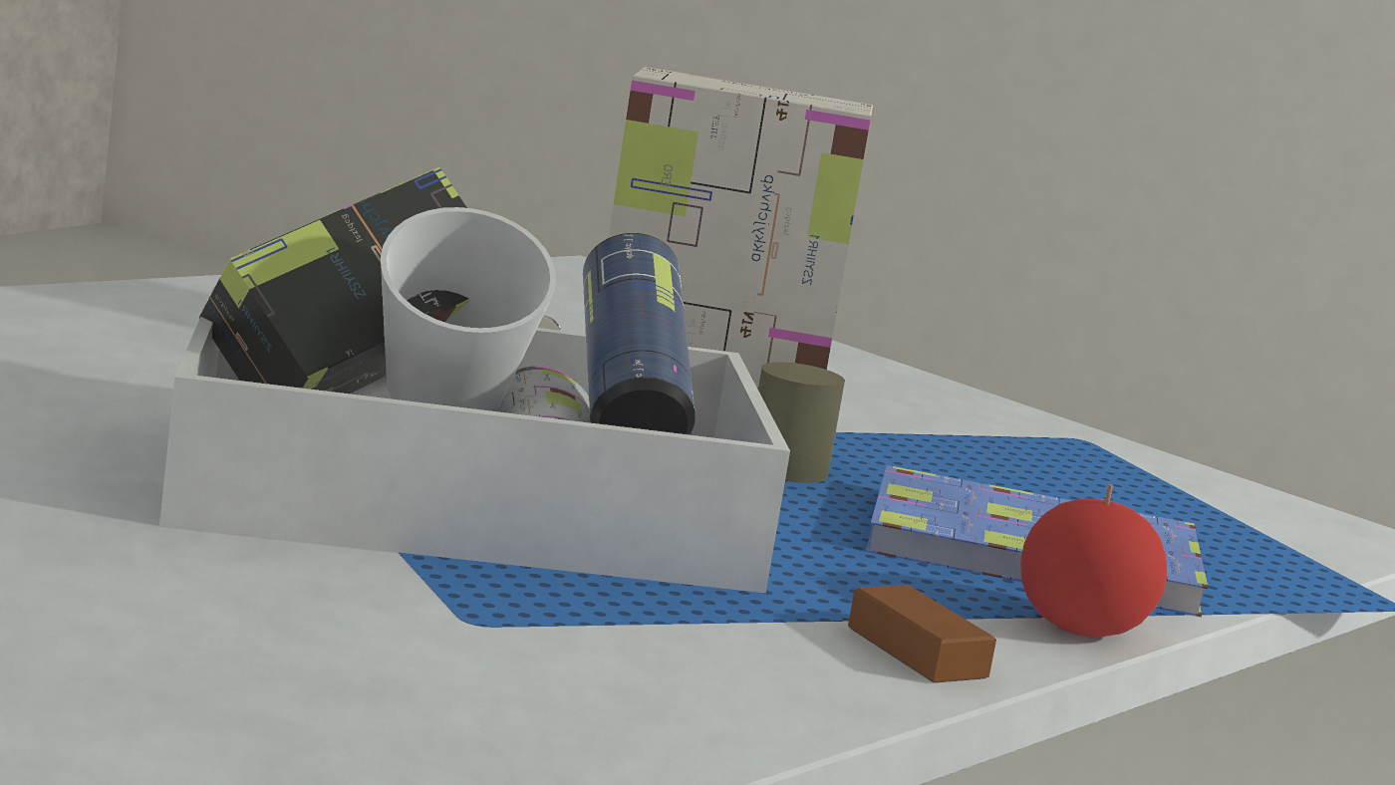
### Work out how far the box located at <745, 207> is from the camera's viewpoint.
About 1.40 meters.

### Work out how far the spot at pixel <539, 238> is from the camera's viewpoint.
About 5.05 meters.

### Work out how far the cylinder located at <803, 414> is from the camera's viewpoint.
About 1.35 meters.

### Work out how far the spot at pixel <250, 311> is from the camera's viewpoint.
About 1.17 meters.

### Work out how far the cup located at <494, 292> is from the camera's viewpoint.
About 1.20 meters.

